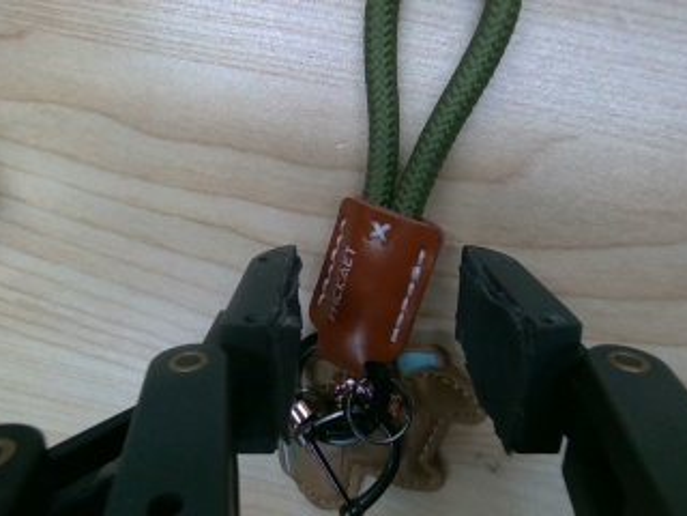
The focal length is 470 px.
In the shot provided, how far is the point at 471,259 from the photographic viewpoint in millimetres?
99

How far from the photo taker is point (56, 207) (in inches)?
5.01

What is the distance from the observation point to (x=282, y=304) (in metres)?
0.08

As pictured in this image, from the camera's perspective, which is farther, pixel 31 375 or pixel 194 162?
pixel 31 375

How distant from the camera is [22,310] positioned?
13.5cm

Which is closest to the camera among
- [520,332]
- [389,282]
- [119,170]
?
[520,332]

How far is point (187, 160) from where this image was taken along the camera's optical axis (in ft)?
0.39

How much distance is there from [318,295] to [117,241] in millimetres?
59

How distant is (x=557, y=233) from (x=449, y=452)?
6.2cm

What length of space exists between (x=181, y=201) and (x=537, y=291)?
0.09m

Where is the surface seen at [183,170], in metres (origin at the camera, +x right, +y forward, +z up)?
(-0.041, 0.119, 0.022)

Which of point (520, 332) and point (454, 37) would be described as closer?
point (520, 332)

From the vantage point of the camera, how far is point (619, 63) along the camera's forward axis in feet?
0.32

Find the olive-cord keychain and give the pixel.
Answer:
(376, 282)

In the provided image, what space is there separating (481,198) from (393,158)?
23mm

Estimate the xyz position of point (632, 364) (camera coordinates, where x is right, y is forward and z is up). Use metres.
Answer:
(0.042, 0.067, -0.015)

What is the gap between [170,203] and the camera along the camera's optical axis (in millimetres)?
121

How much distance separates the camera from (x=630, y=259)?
0.11 meters
